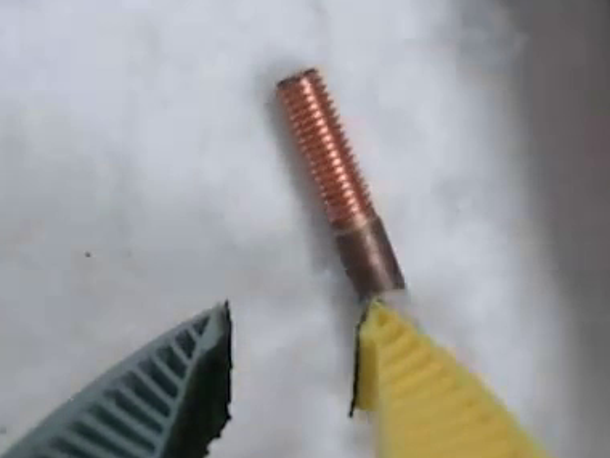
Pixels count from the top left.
Question: distance camera the copper bolt at (339, 185)
a) 6.5 cm
b) 12.9 cm
Answer: b)

Question: how far away is pixel (495, 8) from the camera in this shot
a) 41.6 cm
b) 13.2 cm
c) 23.4 cm
Answer: b)

Question: Who's farther from the camera here, pixel (471, 383) or pixel (44, 55)?
a) pixel (44, 55)
b) pixel (471, 383)
Answer: a)

Question: Pixel (191, 192) is how far from the camera?
a) 19.5 cm
b) 13.5 cm
Answer: b)

